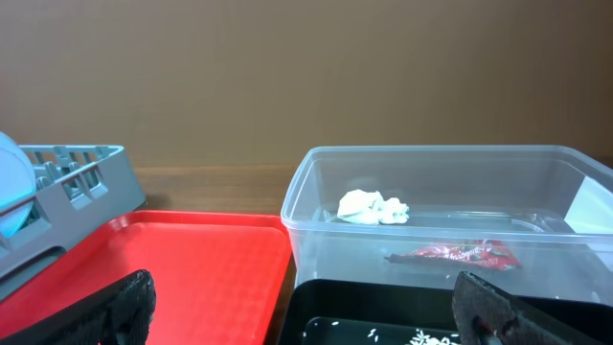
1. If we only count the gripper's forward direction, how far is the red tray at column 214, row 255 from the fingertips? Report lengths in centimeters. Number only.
24.2
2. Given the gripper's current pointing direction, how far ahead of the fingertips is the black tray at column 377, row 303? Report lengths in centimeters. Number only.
13.5
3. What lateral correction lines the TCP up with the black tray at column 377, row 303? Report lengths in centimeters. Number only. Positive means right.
6.7
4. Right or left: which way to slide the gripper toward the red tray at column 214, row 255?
left
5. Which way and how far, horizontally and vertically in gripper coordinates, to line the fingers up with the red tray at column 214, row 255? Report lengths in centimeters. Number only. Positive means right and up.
(-11.5, -18.9)
